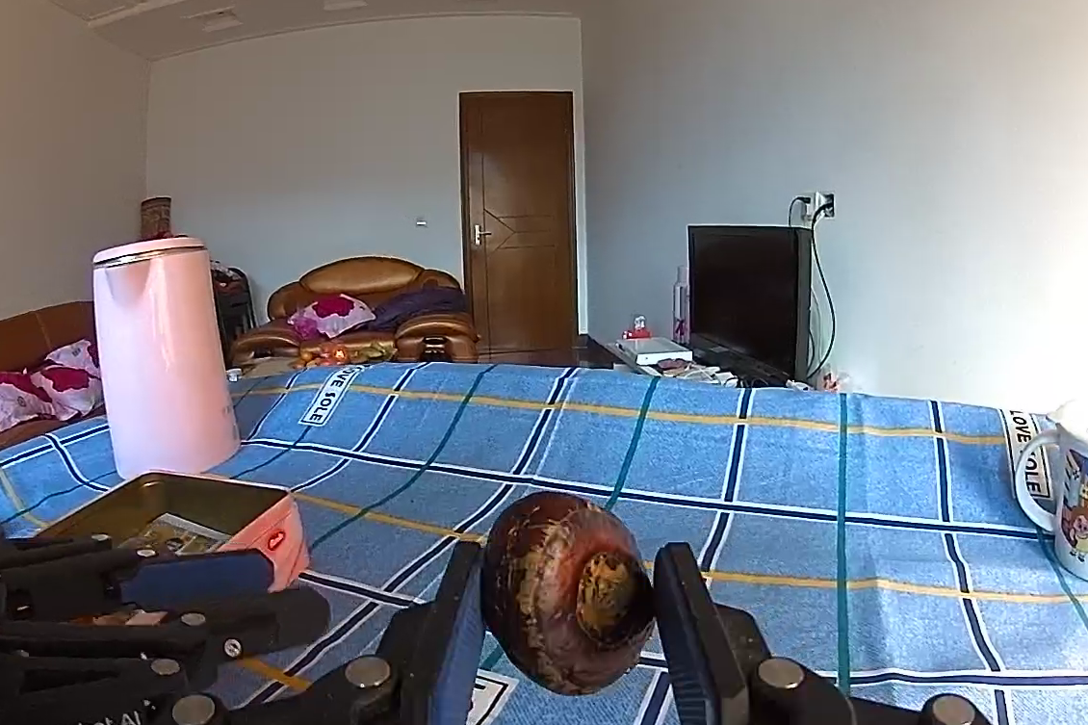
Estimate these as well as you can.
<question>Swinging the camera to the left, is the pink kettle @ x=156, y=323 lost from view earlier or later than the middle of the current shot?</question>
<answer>Later.</answer>
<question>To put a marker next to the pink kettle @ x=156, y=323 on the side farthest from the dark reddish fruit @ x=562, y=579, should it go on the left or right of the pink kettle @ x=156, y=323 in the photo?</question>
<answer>Left.</answer>
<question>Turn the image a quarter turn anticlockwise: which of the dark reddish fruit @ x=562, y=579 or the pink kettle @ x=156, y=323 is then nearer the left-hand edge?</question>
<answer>The pink kettle.</answer>
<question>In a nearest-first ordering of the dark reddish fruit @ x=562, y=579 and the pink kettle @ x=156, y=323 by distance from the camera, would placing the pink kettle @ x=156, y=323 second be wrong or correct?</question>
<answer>Correct.</answer>
